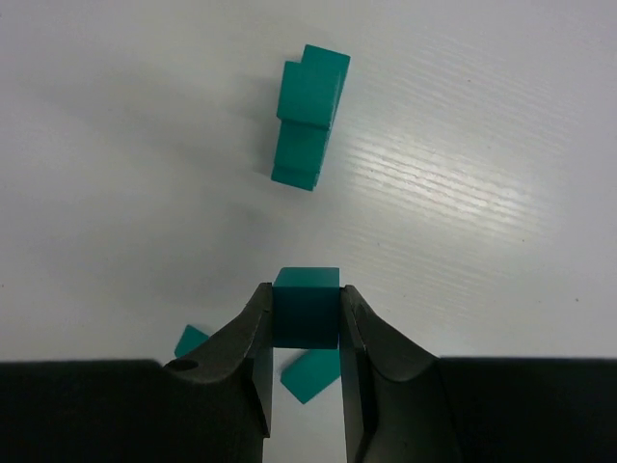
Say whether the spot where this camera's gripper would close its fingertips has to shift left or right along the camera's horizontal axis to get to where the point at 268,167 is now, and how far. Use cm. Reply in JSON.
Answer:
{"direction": "left", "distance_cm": 2.8}

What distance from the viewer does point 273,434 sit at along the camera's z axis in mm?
285

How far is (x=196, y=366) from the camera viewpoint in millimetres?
72

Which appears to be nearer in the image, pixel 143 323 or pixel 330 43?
pixel 330 43

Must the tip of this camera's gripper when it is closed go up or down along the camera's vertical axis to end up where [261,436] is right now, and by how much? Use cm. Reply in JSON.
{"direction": "down", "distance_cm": 2.7}

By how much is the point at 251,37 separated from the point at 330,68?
0.068 meters

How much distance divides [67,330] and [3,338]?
5.0 centimetres

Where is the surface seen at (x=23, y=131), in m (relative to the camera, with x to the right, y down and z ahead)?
(-0.194, -0.070, 0.250)

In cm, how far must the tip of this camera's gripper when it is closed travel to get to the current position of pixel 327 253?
11.0

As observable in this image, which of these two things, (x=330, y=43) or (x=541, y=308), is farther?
(x=541, y=308)

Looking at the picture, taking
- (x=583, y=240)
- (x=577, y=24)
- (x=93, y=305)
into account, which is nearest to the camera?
(x=577, y=24)

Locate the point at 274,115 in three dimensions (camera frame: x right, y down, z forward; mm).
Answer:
(-26, -77, 242)

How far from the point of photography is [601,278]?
0.254 metres

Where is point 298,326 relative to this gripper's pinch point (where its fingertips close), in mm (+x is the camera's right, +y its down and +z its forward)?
(-3, 11, -12)

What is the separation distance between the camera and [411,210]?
0.822 ft

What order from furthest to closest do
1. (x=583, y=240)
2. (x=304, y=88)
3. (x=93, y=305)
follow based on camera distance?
(x=93, y=305)
(x=583, y=240)
(x=304, y=88)

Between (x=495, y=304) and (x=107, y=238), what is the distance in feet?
0.892

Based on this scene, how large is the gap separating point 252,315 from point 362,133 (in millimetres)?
168

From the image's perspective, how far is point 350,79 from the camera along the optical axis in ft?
0.776

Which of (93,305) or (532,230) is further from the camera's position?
(93,305)

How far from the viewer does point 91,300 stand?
27.0cm

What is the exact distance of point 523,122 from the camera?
0.780 ft

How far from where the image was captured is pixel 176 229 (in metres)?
0.258

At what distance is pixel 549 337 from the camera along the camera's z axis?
0.862 feet

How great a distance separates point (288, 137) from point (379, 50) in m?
0.091

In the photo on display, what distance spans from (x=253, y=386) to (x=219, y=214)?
0.192 m

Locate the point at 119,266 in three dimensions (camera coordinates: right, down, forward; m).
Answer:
(-0.138, 0.021, 0.265)
